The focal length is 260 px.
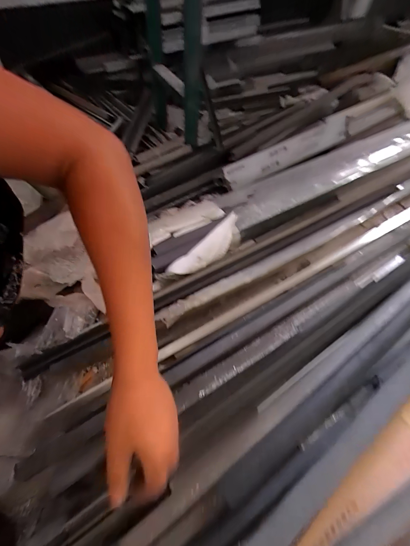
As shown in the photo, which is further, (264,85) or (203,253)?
(264,85)

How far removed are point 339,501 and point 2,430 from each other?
55.2 cm

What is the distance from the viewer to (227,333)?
517 mm

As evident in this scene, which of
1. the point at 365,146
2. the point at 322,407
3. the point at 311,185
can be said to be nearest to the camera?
the point at 322,407

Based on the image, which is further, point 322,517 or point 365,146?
point 365,146

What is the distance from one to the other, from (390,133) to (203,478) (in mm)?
1099

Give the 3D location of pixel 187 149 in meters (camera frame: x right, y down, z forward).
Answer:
(-0.054, -0.373, 0.783)

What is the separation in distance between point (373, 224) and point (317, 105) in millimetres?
538

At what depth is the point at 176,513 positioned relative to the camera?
33.8cm

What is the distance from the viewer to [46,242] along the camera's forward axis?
553mm

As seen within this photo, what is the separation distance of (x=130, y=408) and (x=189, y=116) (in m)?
0.966

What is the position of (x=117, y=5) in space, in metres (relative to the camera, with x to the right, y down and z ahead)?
(-0.320, -0.982, 0.947)

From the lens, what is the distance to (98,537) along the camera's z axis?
13.59 inches

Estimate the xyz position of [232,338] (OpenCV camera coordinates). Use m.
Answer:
(0.053, 0.127, 0.502)

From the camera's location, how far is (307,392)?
0.424m

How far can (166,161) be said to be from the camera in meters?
0.770

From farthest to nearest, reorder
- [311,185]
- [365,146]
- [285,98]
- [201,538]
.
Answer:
[285,98] > [365,146] > [311,185] > [201,538]

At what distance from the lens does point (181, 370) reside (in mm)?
465

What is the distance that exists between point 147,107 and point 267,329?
90.3 cm

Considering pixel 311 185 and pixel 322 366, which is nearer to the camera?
pixel 322 366

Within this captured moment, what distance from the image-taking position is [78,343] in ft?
1.586

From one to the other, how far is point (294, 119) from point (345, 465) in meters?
0.974

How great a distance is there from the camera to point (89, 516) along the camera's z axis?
1.098 ft
